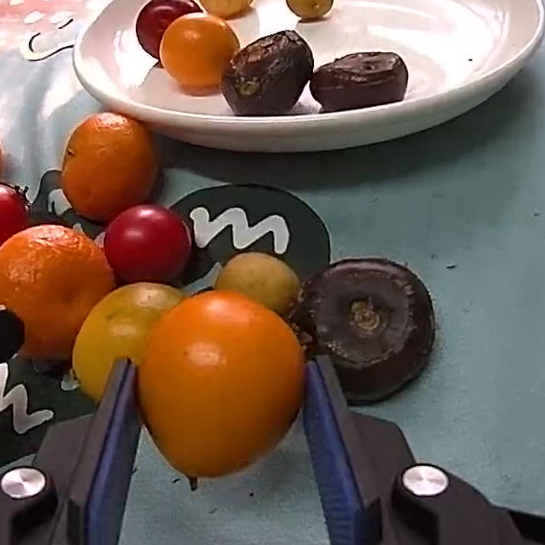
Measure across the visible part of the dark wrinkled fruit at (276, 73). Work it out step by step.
Actual size: about 4.3 cm
Edge pixels: (225, 99), (312, 56)
Size in the image = sqrt((312 - 225)^2 + (99 - 56)^2) = 97 px
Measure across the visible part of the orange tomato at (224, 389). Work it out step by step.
Actual size: about 3.5 cm
Edge pixels: (176, 306), (263, 455)
Size in the image = sqrt((263 - 176)^2 + (455 - 306)^2) = 173 px
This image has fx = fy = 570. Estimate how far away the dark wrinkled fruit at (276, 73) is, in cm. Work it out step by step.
Depth = focal length * actual size / size in the image = 570 * 4.3 / 97 = 25.3 cm
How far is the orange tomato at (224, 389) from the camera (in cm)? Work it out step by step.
Depth = focal length * actual size / size in the image = 570 * 3.5 / 173 = 11.5 cm
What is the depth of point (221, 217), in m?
0.223
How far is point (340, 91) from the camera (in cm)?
23.4
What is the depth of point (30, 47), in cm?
39.3
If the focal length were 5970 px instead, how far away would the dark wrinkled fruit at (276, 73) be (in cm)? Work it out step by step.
Depth = focal length * actual size / size in the image = 5970 * 4.3 / 97 = 264.6 cm
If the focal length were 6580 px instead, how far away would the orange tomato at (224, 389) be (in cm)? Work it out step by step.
Depth = focal length * actual size / size in the image = 6580 * 3.5 / 173 = 133.1 cm
